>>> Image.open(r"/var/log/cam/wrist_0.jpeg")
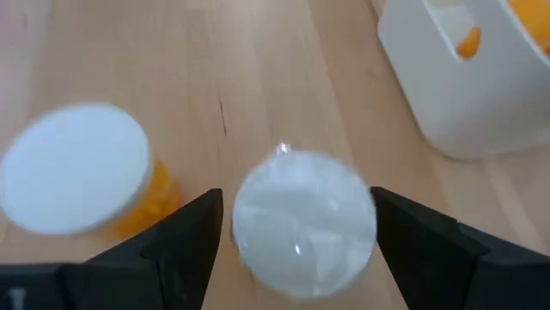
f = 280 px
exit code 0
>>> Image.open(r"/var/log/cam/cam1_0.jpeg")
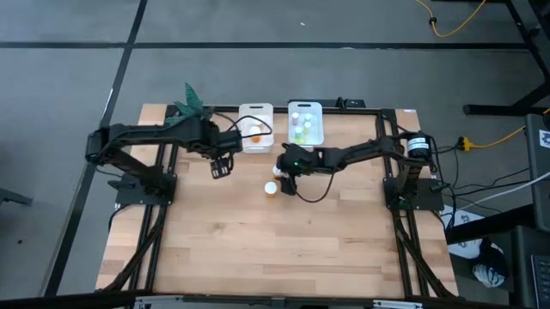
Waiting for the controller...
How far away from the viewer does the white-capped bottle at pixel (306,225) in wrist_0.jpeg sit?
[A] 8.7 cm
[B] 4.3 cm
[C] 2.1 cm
A
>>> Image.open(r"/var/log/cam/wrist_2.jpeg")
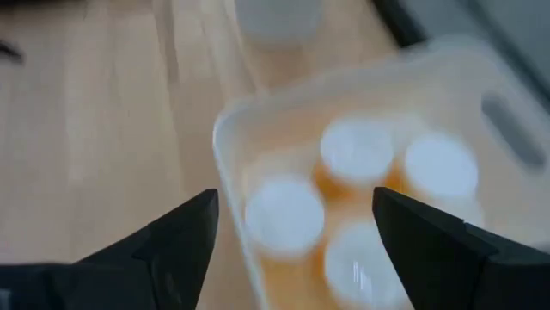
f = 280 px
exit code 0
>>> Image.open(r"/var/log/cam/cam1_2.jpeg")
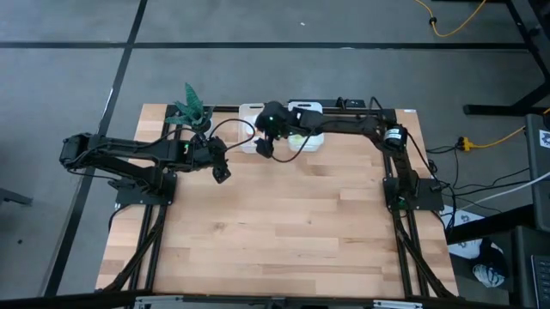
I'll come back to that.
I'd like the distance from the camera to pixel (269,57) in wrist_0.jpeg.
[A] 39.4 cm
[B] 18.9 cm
B
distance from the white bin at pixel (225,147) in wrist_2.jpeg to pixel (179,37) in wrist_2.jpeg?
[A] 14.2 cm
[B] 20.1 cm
A
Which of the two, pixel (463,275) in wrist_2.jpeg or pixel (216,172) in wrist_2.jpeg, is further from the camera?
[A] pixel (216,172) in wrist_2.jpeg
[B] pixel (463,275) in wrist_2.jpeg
A
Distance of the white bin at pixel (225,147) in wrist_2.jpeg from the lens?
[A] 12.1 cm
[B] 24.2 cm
B
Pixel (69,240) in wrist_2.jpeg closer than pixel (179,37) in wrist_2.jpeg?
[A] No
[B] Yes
B
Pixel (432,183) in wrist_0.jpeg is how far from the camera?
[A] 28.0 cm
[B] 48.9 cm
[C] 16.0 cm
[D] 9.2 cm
C
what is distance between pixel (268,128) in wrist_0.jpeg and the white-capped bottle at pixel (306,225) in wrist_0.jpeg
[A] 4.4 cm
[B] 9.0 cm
B
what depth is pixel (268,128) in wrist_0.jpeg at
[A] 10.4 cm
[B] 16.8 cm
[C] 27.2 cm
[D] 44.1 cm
B
